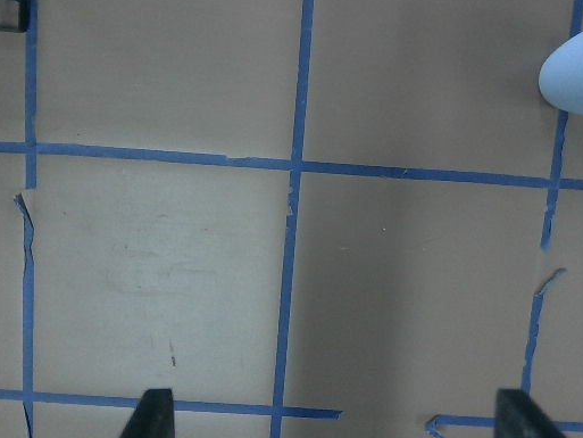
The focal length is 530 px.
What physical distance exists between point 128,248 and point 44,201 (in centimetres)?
8.7

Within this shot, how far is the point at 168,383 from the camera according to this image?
1.665 ft

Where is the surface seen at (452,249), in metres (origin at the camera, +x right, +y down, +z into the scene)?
(0.151, 0.029, 0.495)

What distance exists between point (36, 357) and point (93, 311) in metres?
0.072

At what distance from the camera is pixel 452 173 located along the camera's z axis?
1.592 feet

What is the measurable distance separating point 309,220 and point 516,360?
0.797 feet

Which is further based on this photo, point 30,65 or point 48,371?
point 48,371

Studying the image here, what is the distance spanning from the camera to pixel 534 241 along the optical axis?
0.496 metres

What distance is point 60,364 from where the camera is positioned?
0.503m

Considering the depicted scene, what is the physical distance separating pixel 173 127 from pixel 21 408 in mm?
308

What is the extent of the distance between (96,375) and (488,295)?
15.01 inches

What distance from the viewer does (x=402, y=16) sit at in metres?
0.465

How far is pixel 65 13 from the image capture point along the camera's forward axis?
0.458m

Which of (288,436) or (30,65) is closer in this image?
(30,65)

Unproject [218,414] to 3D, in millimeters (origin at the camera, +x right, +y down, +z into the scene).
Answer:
(-70, 189, 513)

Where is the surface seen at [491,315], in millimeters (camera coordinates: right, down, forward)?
(191, 92, 505)

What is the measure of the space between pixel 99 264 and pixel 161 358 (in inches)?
4.23

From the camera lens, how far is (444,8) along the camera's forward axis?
1.524 feet

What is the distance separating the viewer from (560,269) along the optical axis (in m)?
0.500

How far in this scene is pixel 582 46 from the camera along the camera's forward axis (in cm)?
39.7

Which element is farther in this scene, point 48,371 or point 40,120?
point 48,371
